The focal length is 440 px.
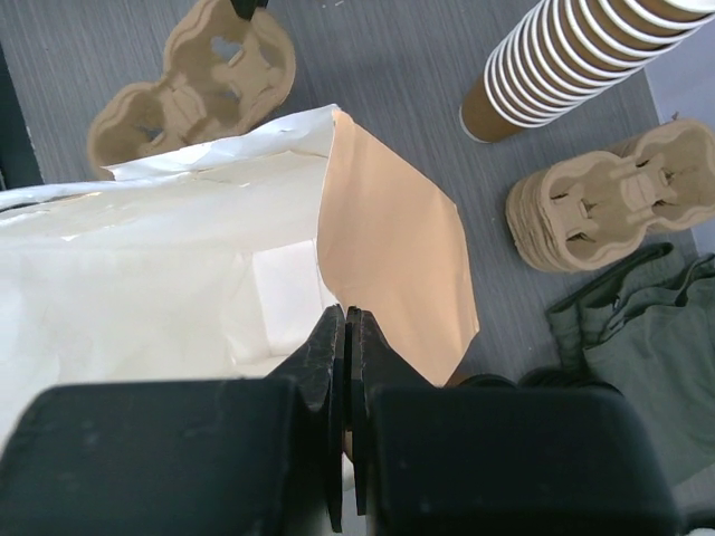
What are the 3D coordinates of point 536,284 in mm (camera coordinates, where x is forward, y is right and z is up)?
(507, 206, -19)

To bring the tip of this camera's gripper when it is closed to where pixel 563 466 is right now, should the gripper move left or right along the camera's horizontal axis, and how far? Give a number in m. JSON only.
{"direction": "right", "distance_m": 0.017}

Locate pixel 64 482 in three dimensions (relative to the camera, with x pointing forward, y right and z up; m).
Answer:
(0.030, -0.021, -0.015)

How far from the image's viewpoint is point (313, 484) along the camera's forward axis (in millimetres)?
57

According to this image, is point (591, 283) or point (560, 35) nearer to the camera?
point (560, 35)

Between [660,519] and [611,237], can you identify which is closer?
[660,519]

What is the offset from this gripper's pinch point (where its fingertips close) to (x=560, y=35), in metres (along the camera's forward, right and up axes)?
(0.157, 0.145, 0.183)

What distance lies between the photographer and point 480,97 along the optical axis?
427mm

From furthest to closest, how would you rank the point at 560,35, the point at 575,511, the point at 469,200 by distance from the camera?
1. the point at 469,200
2. the point at 560,35
3. the point at 575,511

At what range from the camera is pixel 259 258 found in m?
0.405

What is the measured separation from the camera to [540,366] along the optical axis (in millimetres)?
503

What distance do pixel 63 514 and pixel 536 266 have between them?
0.471 metres

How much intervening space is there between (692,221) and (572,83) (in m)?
0.217

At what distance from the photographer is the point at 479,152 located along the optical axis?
501mm

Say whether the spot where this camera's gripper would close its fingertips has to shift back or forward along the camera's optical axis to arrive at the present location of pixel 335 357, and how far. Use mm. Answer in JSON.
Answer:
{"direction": "back", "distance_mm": 51}

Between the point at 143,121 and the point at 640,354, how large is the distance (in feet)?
1.888

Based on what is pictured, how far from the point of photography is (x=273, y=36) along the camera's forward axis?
337 mm

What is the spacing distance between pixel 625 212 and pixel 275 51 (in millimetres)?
355

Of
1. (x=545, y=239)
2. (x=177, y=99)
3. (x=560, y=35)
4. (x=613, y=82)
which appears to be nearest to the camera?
(x=560, y=35)

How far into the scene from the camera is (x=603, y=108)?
0.537m

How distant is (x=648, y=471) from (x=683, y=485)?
2.189ft

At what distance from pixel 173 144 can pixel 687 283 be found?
565mm

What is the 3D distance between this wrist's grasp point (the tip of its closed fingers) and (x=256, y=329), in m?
0.274

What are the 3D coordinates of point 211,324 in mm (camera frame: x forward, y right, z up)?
(375, -127, -49)

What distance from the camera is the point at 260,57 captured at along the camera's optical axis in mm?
368

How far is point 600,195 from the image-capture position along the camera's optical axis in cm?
43.7
